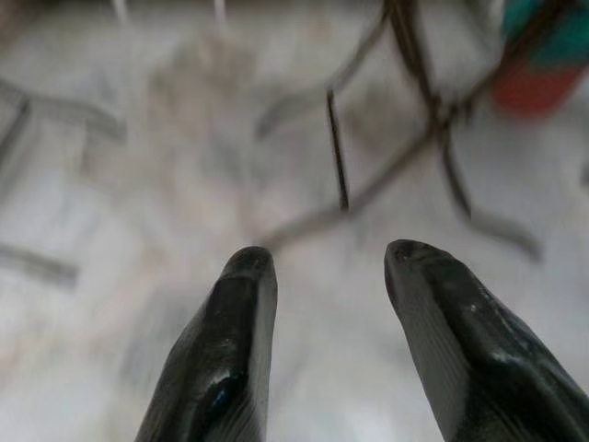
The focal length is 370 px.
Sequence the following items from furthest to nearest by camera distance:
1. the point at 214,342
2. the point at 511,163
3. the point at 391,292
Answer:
the point at 511,163 > the point at 391,292 > the point at 214,342

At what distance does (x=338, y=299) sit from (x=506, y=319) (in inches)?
29.21

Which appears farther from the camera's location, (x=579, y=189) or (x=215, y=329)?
(x=579, y=189)

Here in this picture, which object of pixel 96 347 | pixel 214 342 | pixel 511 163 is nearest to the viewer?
pixel 214 342

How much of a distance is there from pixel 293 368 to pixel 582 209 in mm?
752

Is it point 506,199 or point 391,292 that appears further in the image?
point 506,199

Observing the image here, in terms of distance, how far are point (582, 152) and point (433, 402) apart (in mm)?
1136

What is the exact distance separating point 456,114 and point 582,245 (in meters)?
0.541

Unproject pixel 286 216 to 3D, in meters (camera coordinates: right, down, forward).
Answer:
(-0.016, -0.003, 0.880)

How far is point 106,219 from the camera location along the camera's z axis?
2.925 feet

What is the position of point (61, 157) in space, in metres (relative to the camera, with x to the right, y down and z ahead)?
(-0.630, -0.166, 1.013)

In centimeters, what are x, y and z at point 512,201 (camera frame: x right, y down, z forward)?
(51.6, -4.0, 87.8)

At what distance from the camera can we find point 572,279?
0.799m

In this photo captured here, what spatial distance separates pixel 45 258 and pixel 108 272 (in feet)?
0.507

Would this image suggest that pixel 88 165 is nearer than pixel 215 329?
No

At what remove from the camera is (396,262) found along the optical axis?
9.5 cm

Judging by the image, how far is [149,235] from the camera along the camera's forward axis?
0.865m

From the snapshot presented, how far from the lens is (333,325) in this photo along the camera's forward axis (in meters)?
0.761

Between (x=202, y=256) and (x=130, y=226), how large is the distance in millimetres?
199

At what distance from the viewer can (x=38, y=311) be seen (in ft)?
2.629

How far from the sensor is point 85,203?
91.9 cm

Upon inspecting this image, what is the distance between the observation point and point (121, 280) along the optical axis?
820 mm

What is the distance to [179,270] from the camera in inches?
32.32
